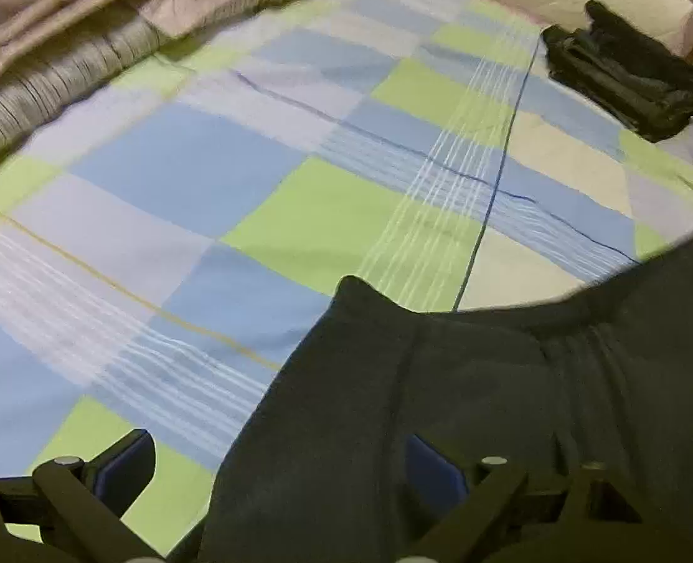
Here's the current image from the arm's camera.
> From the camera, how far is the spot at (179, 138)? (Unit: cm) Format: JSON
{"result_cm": 39.2}
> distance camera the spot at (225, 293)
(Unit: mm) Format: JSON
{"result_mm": 293}
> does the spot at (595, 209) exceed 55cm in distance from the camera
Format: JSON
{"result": false}
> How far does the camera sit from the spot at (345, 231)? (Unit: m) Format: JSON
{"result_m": 0.343}
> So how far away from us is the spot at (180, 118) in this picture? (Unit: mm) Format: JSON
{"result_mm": 414}
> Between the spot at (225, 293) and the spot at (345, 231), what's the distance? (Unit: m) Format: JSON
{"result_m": 0.103}
